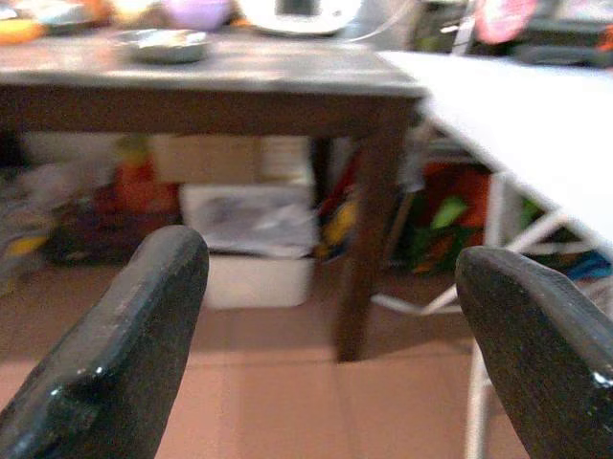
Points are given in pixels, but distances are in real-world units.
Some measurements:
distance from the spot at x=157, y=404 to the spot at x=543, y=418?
About 7.0 centimeters apart.

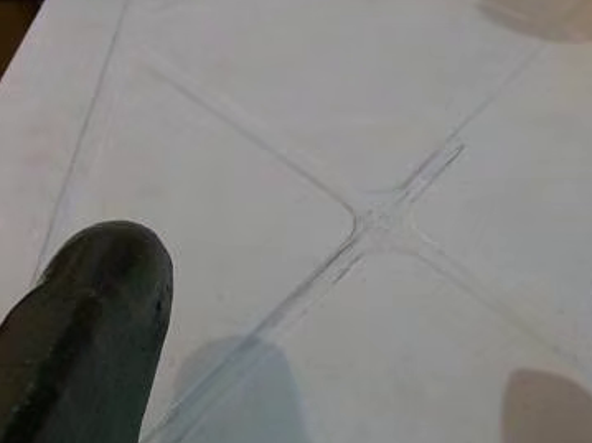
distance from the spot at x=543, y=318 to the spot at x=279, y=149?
About 7.2 centimeters apart.

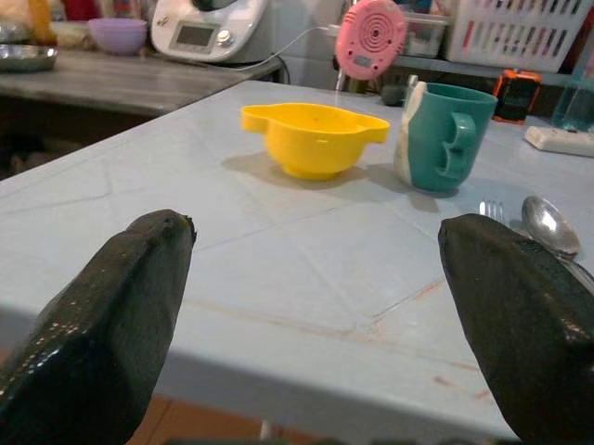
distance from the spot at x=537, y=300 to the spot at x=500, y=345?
About 1.6 centimeters apart.

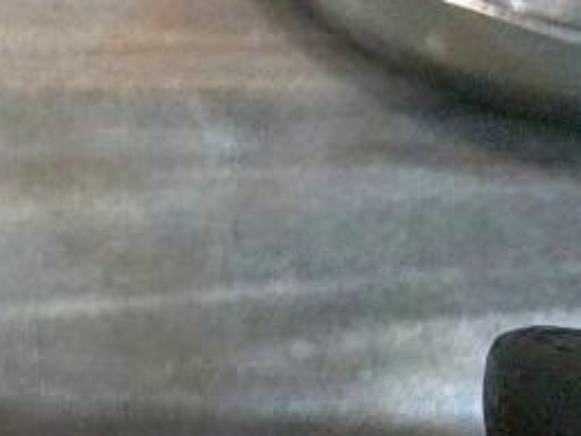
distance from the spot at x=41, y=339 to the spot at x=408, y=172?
About 7.1 centimeters apart.

